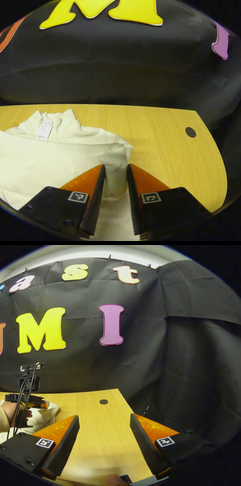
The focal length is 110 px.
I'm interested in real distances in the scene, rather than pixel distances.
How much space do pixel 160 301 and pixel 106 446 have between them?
43.32 inches

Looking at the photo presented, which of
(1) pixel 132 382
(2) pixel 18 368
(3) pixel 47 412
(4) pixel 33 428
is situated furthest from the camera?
(1) pixel 132 382

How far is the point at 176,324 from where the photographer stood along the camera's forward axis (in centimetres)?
64.6

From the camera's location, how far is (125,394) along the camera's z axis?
894 millimetres

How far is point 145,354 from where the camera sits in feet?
2.684

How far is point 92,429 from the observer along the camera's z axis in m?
0.404

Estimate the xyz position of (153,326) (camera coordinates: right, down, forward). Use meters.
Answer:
(0.270, -0.344, 0.758)

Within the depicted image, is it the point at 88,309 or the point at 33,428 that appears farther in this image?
the point at 88,309

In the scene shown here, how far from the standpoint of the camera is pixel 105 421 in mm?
465

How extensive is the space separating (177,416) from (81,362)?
31.93 inches

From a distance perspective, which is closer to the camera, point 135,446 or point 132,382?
point 135,446

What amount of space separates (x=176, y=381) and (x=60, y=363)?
810 mm

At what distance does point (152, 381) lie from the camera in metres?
0.890

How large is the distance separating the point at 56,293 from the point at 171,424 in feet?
4.462

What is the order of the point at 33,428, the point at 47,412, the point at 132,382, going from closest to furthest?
the point at 33,428
the point at 47,412
the point at 132,382

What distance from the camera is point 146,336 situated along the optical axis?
0.772 meters

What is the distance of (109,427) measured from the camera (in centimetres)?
43.0

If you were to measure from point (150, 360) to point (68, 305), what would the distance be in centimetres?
75.1

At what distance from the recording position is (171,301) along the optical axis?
23.89 inches

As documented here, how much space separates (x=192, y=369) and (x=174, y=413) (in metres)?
0.373

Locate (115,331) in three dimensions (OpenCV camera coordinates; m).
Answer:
(-0.027, -0.259, 0.683)

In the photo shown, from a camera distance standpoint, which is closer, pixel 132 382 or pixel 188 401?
pixel 188 401

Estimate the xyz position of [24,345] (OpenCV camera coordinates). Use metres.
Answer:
(-0.627, -0.164, 0.477)
